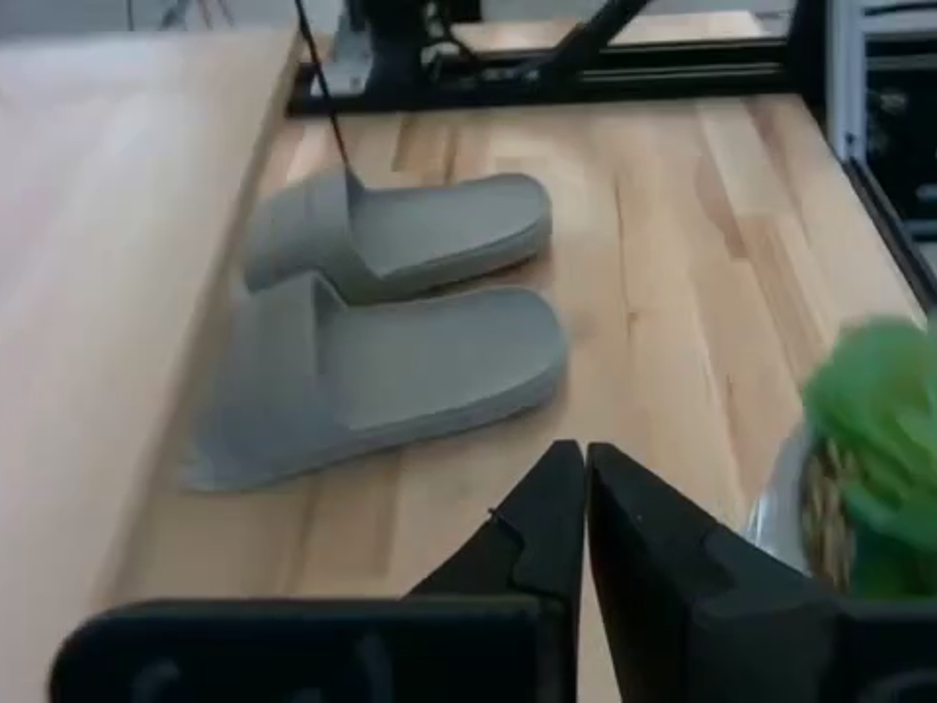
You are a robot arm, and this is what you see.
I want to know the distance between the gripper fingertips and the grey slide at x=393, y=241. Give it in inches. 13.4 inches
